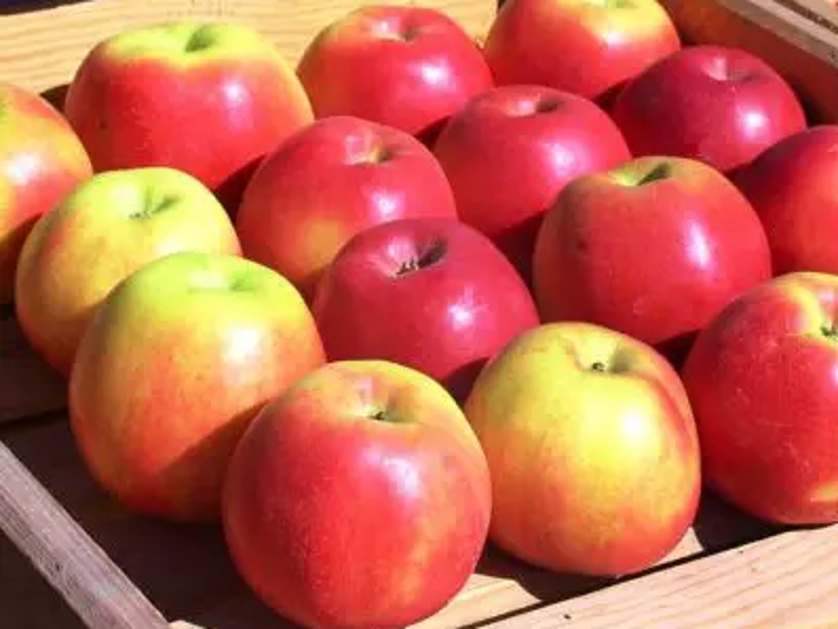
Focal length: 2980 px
the apple at pixel (357, 499) z-depth (inches): 34.1
the apple at pixel (357, 499) est. width (inches): 3.2
